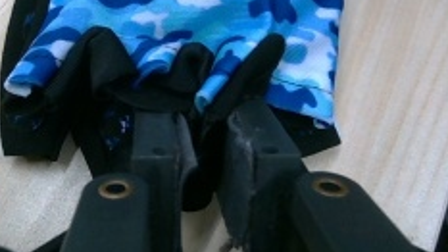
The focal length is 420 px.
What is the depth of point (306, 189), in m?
0.064
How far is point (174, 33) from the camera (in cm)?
9.3
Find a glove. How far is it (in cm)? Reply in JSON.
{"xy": [150, 8], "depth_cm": 9.4}
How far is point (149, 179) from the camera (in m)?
0.070
